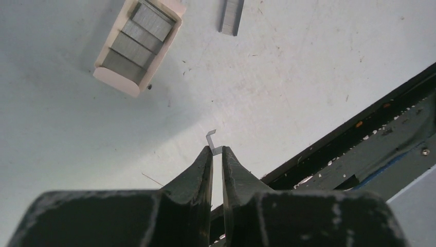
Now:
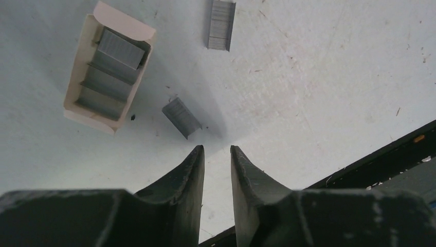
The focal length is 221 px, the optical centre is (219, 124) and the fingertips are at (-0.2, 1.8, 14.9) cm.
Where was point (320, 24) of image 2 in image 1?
[298, 25]
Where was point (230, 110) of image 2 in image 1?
[231, 86]
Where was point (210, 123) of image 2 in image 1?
[214, 97]
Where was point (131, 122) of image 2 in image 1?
[147, 91]
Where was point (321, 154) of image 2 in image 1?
[297, 130]
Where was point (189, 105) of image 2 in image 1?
[199, 79]
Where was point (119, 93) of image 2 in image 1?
[142, 61]
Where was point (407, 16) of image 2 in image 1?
[350, 27]
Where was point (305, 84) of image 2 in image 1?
[287, 70]
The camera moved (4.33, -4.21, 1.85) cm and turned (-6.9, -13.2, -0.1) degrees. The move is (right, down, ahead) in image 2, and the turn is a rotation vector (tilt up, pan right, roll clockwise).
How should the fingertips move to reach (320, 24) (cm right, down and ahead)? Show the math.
Match in image 1: (298, 25)
Lens distortion: small
Without the rotation = (298, 25) rotated by (6.9, 13.2, 0.1) degrees = (371, -24)
Disparity in x = 371 - 320 = 51 px
Pixels from centre = 371 - 219 = 152 px
Depth = (focal length * move right - pixels from centre * move ahead) / disparity = (221 * 4.33 - 152 * 1.85) / 51 = (956.93 - 281.2) / 51 = 675.73 / 51 = 13.2 cm
Right of the camera = (x - centre x) * depth / focal length = (320 - 219) * 13.2 / 221 = 6.0 cm
Down from the camera = (y - centre y) * depth / focal length = (24 - 124) * 13.2 / 221 = -6.0 cm
Offset = (right, down, depth) - fingertips = (6.0, -6.0, 13.2) - (-0.2, 1.8, 14.9) = (6.2, -7.8, -1.7) cm
If I closed now, would that point be between the fingertips? no
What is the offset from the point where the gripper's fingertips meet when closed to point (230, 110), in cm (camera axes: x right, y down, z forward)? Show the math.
Match in image 1: (231, 86)
Lens distortion: small
Without the rotation = (231, 86) rotated by (6.9, 13.2, 0.1) degrees = (285, 56)
Disparity in x = 285 - 230 = 55 px
Pixels from centre = 285 - 219 = 66 px
Depth = (focal length * move right - pixels from centre * move ahead) / disparity = (221 * 4.33 - 66 * 1.85) / 55 = (956.93 - 122.1) / 55 = 834.83 / 55 = 15.2 cm
Right of the camera = (x - centre x) * depth / focal length = (230 - 219) * 15.2 / 221 = 0.8 cm
Down from the camera = (y - centre y) * depth / focal length = (110 - 124) * 15.2 / 221 = -1.0 cm
Offset = (right, down, depth) - fingertips = (0.8, -1.0, 15.2) - (-0.2, 1.8, 14.9) = (1.0, -2.8, 0.3) cm
If I closed now, would that point be between the fingertips? no
